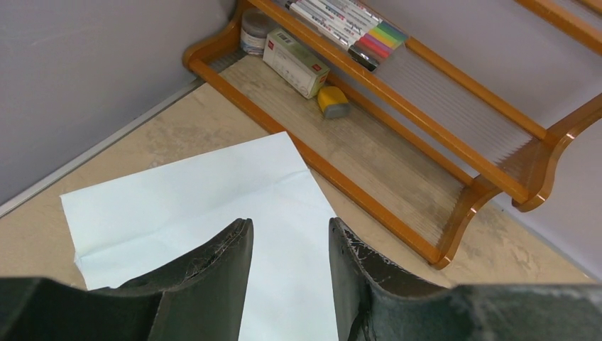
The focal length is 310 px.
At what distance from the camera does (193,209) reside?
0.268m

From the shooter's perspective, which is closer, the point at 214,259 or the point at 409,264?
the point at 214,259

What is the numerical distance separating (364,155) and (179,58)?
32.4 cm

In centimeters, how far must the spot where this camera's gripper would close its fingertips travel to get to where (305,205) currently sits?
15.0

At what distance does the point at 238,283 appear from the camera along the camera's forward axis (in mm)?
113

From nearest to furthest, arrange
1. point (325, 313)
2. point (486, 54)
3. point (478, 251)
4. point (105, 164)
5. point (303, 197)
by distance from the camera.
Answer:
1. point (325, 313)
2. point (303, 197)
3. point (105, 164)
4. point (486, 54)
5. point (478, 251)

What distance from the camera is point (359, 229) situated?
42.9cm

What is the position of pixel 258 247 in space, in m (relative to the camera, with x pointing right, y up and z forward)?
(-0.041, -0.064, 0.268)

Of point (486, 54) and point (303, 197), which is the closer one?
point (303, 197)

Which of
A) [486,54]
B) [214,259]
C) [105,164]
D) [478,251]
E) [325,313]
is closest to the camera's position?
[214,259]

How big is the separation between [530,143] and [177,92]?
50.7 centimetres

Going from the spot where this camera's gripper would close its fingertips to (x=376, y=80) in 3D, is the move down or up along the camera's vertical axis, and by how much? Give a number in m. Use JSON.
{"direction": "up", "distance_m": 0.134}

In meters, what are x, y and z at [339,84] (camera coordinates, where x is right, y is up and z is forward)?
(0.061, 0.157, 0.536)

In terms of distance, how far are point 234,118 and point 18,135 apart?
0.799 ft

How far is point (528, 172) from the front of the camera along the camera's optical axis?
0.359 meters

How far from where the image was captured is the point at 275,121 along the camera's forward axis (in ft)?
1.512

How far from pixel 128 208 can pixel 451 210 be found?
453mm

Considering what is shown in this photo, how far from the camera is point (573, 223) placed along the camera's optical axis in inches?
19.66

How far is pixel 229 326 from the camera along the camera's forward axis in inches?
3.99

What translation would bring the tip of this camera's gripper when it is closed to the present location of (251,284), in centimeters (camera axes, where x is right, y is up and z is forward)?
(-3.7, -6.7, 10.3)

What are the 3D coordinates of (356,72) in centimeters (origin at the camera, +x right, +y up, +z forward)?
(6.0, 11.8, 35.6)

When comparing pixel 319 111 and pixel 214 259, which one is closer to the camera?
pixel 214 259

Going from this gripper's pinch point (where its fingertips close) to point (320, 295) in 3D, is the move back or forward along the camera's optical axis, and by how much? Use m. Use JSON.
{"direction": "forward", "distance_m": 0.111}

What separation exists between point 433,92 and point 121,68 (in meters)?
0.401

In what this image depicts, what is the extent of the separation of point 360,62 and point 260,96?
186mm

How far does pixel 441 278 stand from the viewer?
0.431 metres

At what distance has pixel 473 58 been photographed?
41.3 centimetres
